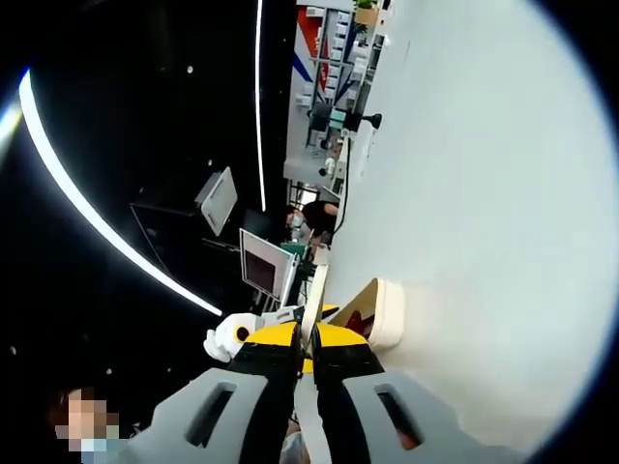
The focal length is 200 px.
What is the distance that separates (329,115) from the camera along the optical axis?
339.0 cm

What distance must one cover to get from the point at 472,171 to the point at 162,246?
104.6cm

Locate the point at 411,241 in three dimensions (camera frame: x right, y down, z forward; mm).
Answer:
(85, 8, 151)

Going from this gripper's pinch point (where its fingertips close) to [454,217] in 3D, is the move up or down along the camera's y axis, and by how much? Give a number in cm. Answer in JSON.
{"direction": "up", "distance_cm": 6.3}

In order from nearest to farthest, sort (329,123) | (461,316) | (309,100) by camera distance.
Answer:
(461,316), (329,123), (309,100)

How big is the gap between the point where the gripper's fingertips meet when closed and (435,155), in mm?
149

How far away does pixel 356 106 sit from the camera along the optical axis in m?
4.326

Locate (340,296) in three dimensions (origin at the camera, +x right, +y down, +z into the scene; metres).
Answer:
(0.064, 0.123, 0.368)

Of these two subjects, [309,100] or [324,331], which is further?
[309,100]

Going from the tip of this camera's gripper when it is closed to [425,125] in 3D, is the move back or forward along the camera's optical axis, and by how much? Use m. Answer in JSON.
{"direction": "forward", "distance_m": 0.030}

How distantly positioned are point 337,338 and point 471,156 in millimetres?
127

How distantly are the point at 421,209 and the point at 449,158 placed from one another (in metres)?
0.049

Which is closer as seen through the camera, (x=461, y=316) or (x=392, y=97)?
(x=461, y=316)

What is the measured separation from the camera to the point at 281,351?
7.6 cm

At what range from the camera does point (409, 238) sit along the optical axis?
15.6cm

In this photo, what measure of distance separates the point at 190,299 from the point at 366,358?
140.34 inches

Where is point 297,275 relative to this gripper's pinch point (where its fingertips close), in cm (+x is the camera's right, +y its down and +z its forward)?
(-4.5, 9.9, 56.7)

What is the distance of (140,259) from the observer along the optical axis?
5.407 feet

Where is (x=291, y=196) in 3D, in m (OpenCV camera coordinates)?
(-0.492, -1.098, 6.376)

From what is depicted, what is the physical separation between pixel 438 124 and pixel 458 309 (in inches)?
5.76

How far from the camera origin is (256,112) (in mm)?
3508

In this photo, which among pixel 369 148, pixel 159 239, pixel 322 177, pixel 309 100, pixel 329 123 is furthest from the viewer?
pixel 322 177

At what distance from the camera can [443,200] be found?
0.373 feet

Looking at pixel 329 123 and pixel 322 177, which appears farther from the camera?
pixel 322 177

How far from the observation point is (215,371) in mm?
55

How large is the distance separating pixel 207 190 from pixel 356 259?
3110 mm

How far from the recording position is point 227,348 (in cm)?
23.9
